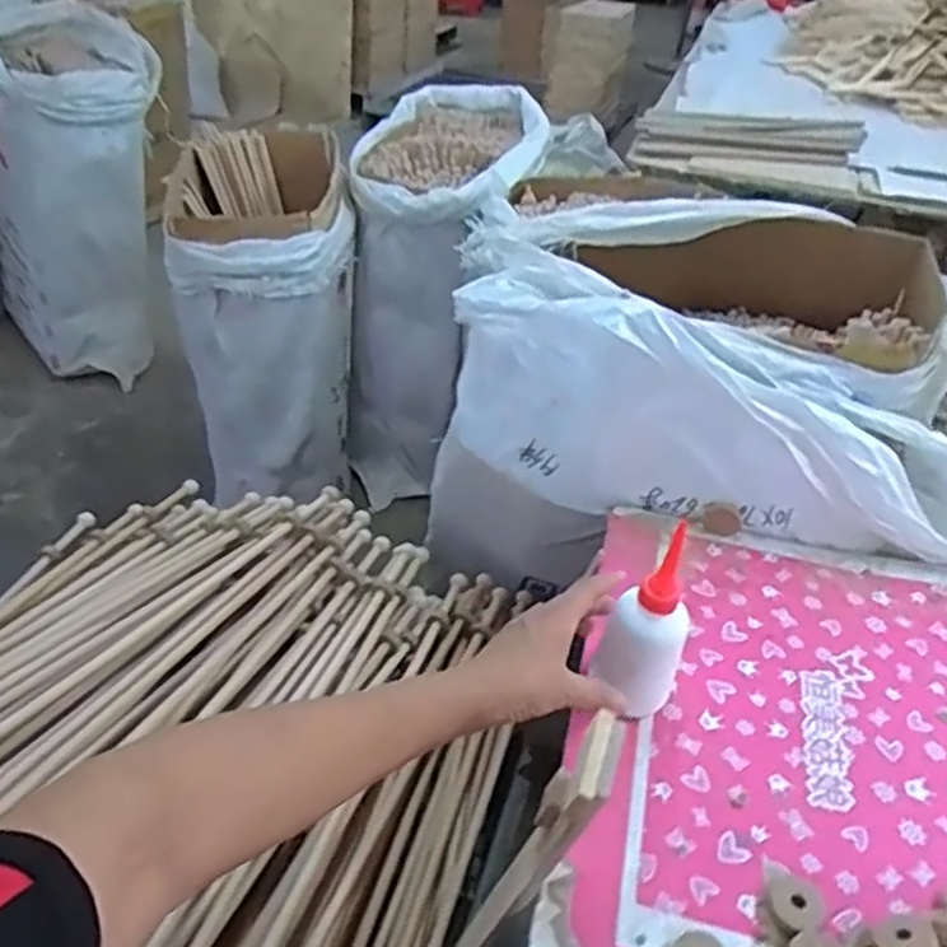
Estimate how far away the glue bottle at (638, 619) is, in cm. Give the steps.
Edges: (685, 521), (616, 690)
Physical size ~ 13.2 cm
Size in the image = sqrt((685 - 616)**2 + (690 - 521)**2) = 183 px
Focal length ~ 840 px
Distance = focal length * physical size / size in the image = 840 * 13.2 / 183 = 60.6 cm
